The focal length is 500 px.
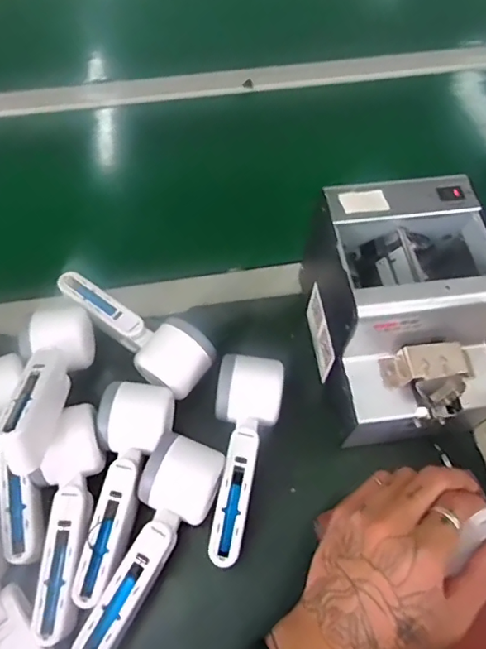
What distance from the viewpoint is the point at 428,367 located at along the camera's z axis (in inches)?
14.76

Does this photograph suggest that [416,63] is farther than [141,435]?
Yes

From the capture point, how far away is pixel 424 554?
302mm

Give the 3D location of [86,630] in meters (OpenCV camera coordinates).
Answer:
(-0.108, 0.210, 0.347)

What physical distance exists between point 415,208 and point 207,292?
0.753 feet

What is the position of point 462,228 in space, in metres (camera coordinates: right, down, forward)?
(0.182, -0.080, 0.412)

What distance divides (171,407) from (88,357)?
89mm

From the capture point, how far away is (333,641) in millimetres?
312

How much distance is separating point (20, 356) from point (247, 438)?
21.0cm

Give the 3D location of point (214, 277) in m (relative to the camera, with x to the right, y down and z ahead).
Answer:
(-0.031, -0.050, 0.529)

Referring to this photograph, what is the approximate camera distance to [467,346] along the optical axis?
0.403 m

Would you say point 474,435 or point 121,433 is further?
point 474,435

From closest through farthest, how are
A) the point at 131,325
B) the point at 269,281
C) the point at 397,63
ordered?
the point at 131,325, the point at 269,281, the point at 397,63

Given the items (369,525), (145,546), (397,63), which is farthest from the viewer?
(397,63)

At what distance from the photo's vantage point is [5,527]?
37.8cm

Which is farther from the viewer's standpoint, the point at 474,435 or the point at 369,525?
the point at 474,435

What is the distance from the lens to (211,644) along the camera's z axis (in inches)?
15.42

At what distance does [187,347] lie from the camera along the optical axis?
43.6 centimetres

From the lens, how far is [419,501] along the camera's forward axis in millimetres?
326

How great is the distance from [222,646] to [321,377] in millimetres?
231

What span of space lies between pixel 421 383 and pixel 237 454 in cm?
15.3

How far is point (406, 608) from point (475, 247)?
264mm

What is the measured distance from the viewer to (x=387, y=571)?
304mm
